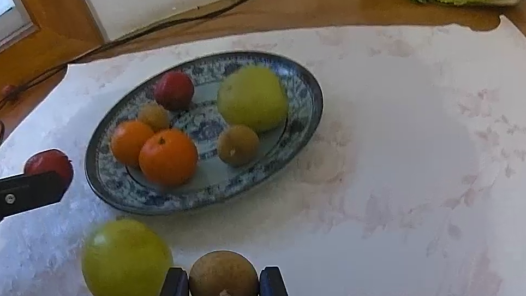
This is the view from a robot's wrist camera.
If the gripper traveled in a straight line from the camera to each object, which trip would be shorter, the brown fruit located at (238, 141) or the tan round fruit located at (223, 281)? the tan round fruit
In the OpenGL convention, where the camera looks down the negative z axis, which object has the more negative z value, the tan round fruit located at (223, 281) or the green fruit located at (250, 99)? the green fruit
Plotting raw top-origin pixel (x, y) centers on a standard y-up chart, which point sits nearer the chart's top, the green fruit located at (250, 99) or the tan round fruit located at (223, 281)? the tan round fruit
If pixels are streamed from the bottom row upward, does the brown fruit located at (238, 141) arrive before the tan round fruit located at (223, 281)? no
